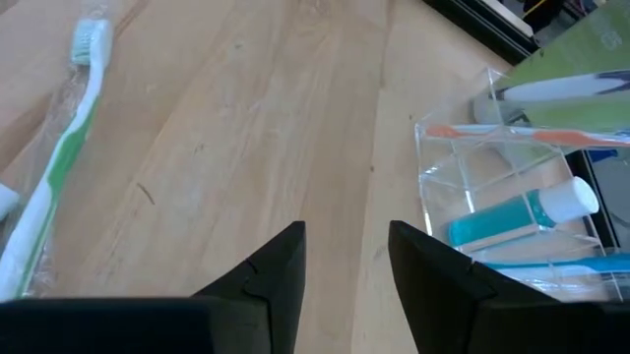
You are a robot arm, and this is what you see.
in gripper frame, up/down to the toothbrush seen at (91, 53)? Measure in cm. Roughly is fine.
up by 6 cm
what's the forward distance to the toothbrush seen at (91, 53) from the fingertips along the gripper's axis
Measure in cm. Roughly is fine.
approximately 8 cm
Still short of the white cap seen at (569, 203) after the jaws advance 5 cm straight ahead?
yes
